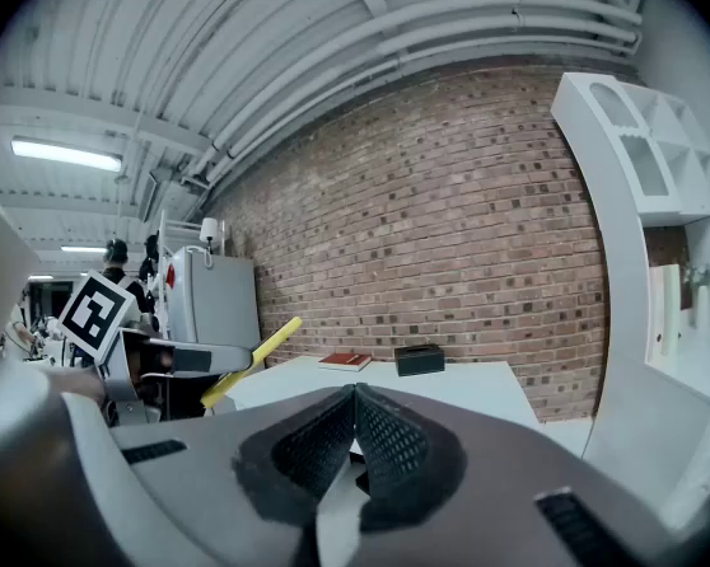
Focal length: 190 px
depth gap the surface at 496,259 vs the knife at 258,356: 0.528 m
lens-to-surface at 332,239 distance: 1.130 m
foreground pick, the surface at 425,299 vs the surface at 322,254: The surface at 425,299
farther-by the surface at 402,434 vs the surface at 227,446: 0.020 m
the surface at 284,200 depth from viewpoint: 1.350 m
